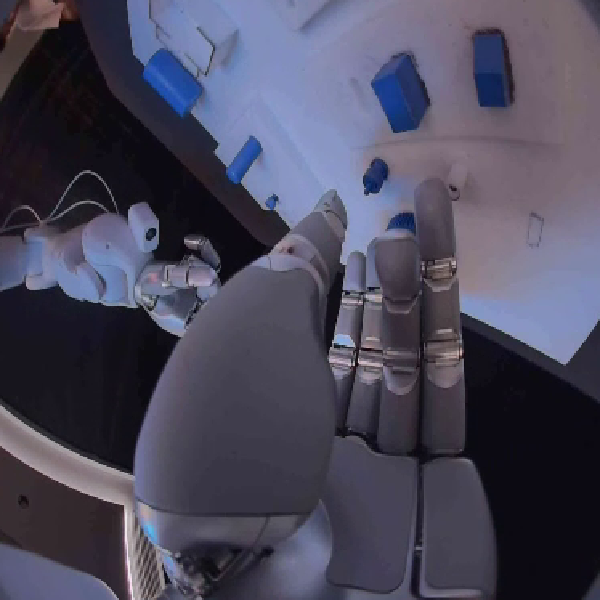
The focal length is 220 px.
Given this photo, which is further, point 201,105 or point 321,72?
point 201,105

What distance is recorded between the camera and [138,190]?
0.53m

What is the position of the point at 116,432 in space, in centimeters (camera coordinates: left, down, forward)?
(79.1, 45.0, 66.2)

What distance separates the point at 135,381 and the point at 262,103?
0.87 metres

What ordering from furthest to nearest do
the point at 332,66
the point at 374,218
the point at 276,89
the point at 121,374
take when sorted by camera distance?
1. the point at 121,374
2. the point at 374,218
3. the point at 276,89
4. the point at 332,66

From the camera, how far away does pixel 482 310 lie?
0.533ft

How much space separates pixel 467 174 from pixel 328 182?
0.12 m

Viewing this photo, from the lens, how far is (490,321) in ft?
0.54

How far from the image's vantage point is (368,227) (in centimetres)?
20.0

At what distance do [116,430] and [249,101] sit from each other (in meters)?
1.07

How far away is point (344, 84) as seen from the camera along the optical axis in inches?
3.58

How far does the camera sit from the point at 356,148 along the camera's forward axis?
0.412 feet

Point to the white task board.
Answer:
[571,228]

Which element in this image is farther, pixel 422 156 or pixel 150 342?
pixel 150 342

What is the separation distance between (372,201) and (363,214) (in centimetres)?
2.5

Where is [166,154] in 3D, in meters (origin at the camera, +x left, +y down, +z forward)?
(0.392, -0.343, 0.513)

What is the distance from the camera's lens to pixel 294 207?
0.26m

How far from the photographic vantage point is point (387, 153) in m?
0.12
